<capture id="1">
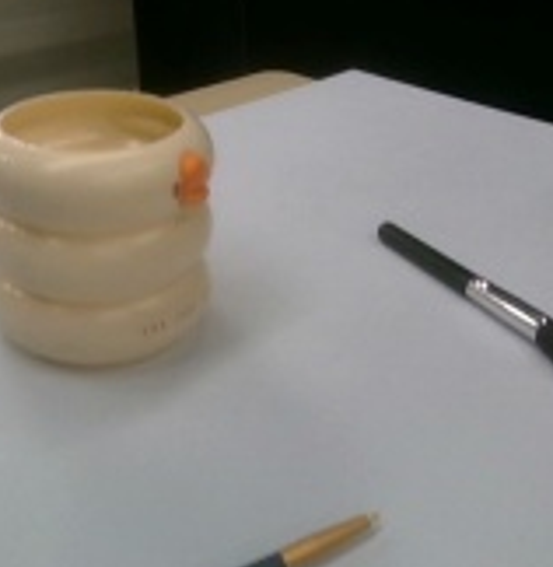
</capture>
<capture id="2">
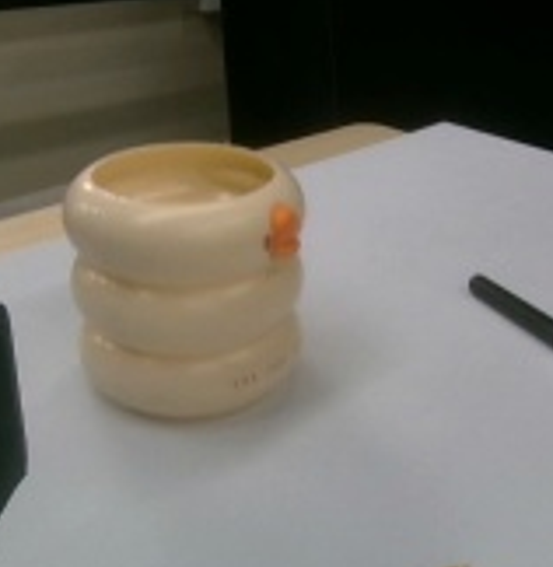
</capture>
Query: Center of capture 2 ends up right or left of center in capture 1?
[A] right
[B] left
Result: [B] left
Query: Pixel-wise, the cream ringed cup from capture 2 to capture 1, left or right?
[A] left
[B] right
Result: [A] left
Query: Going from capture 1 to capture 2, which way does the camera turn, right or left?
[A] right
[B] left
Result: [B] left
